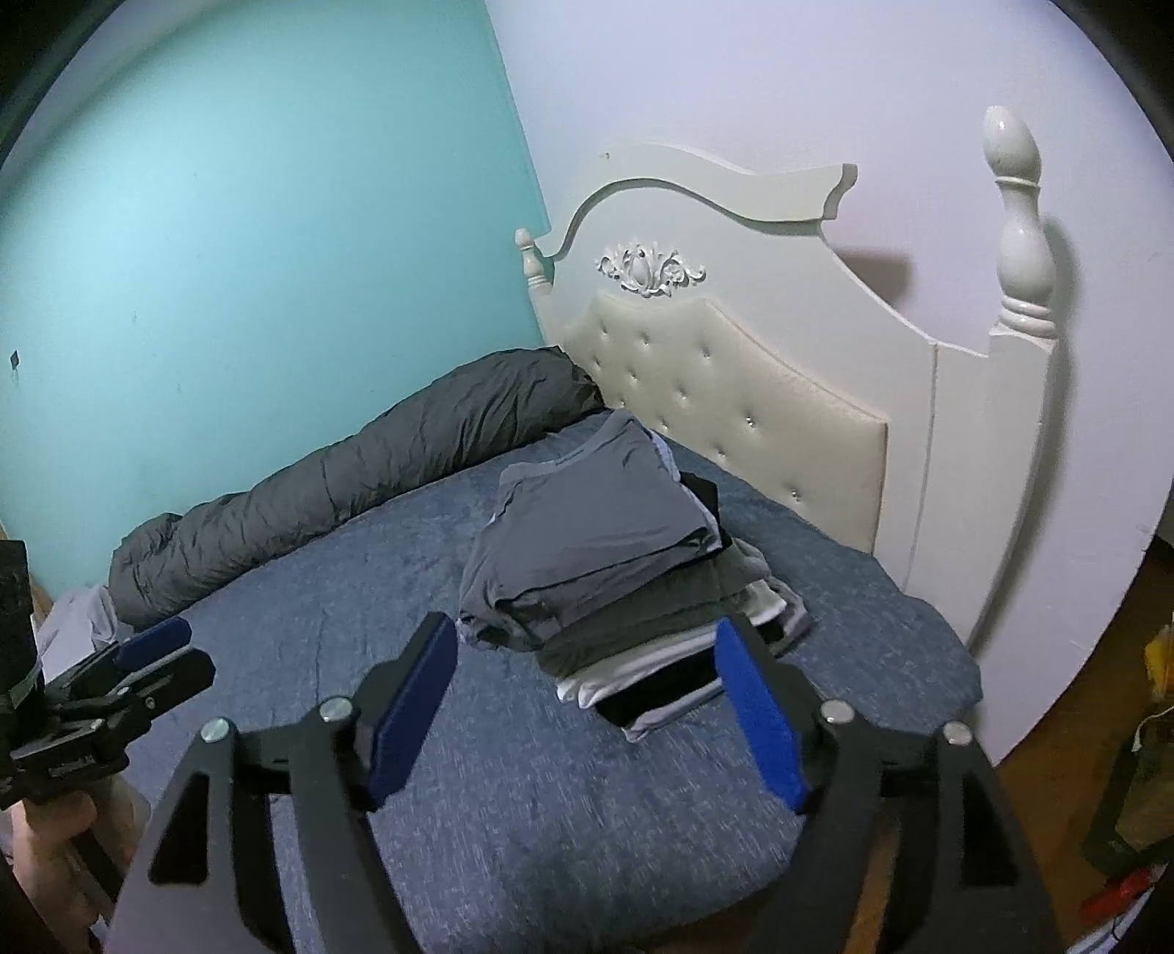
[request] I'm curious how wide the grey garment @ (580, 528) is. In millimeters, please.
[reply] 227
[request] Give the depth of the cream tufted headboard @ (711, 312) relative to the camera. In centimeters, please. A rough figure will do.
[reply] 63
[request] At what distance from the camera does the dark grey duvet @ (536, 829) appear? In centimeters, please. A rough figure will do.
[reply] 37
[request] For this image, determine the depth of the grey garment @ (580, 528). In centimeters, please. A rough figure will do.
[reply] 40
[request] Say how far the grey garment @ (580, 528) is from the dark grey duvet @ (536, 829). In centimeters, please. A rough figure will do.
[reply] 32
